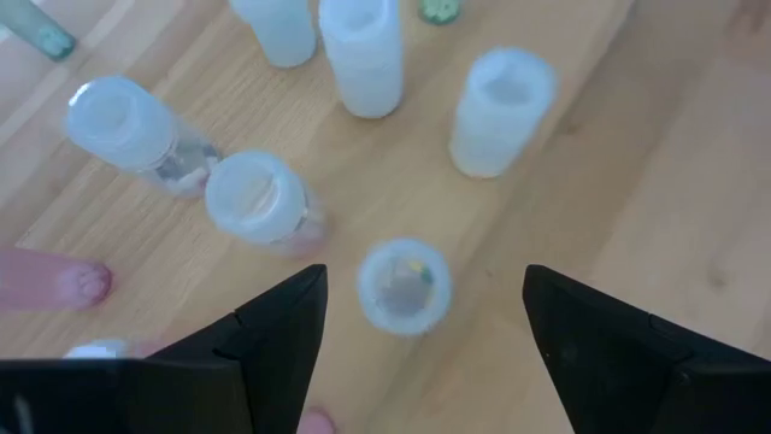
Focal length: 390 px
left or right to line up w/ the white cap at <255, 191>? My answer: left.
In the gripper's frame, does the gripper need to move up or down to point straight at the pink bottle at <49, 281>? Shift down.
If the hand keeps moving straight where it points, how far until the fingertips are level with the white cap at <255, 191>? That'd be 3.8 cm.
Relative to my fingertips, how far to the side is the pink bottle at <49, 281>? 15.2 cm left, approximately.
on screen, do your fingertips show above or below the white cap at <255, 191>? The fingertips appear below the white cap at <255, 191> in the shot.
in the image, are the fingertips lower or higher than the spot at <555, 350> The fingertips are higher in the image.
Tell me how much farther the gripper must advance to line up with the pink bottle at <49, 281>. 4.6 cm more.
